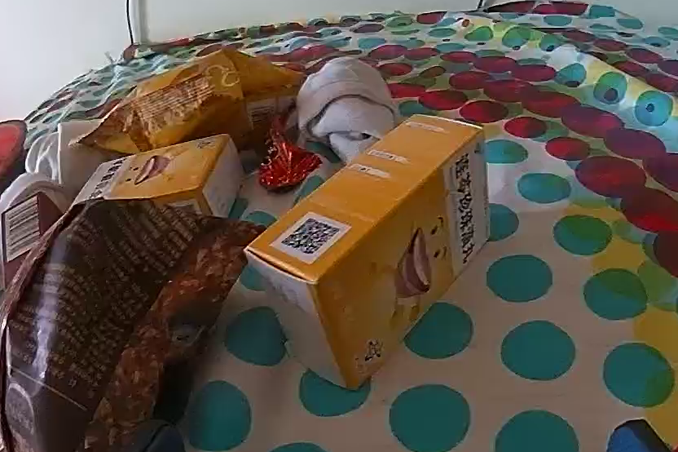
After a left-right mirror of this image, would the brown snack bag at (114, 304) sit in the left or right half?
right
Before grasping, the arm should get the brown snack bag at (114, 304) into the image centre. Should the camera yaw right or left?
left
